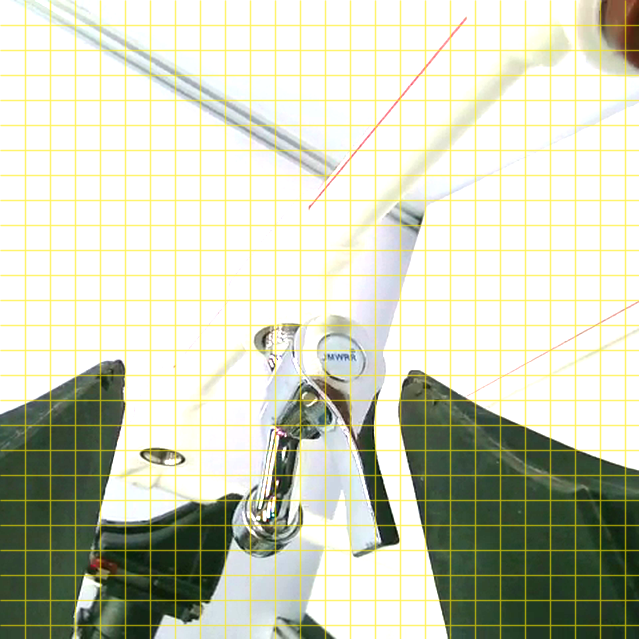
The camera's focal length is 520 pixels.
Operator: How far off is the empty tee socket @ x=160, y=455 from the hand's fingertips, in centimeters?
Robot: 18.9 cm
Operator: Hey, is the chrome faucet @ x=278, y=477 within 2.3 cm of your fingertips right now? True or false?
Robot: false
